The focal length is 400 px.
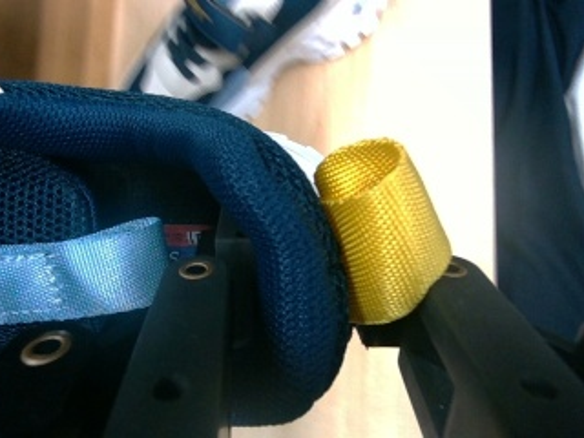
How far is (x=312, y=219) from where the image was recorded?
8.3 cm

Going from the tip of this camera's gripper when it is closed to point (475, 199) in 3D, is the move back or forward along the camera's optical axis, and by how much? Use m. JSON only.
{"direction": "forward", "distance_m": 0.169}

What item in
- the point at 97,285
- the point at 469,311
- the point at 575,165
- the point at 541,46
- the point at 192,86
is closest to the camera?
the point at 469,311

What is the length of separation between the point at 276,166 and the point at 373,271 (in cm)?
2.9

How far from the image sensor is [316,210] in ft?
0.277

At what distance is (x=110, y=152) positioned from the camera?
9.2 centimetres

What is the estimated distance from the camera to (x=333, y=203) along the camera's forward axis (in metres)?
0.084

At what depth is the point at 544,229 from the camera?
0.317m

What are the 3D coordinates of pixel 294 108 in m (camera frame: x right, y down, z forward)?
(0.002, -0.086, 0.310)

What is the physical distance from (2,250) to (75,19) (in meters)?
0.352

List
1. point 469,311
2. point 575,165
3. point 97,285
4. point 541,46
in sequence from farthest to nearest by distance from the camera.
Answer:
point 541,46 → point 575,165 → point 97,285 → point 469,311

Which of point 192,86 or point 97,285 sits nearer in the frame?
point 97,285

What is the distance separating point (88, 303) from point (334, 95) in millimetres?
256

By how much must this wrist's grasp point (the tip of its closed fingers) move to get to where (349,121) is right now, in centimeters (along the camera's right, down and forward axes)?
(3.9, -7.6, 18.9)

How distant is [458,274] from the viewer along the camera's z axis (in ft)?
0.270

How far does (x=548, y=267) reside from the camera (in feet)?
1.034

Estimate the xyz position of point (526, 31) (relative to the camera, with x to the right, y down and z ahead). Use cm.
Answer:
(19.6, -15.7, 33.9)

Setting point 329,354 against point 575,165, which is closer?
point 329,354

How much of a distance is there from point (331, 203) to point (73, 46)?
0.371 metres

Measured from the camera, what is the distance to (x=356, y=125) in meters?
0.300

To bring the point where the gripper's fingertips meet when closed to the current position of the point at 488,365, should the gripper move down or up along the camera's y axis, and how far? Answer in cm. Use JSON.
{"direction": "down", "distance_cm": 1.9}

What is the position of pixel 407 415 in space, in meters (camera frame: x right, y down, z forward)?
(0.081, 0.138, 0.281)

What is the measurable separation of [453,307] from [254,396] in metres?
0.042

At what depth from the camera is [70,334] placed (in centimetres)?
6.3

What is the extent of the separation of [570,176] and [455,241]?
112mm

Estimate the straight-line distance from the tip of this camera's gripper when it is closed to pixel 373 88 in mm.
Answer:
220
